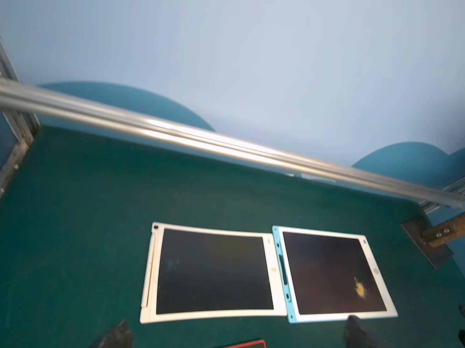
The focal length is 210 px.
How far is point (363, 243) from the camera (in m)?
0.547
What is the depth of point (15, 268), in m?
0.295
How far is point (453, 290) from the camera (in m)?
0.576
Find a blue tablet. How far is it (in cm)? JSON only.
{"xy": [330, 275], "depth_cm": 46.3}
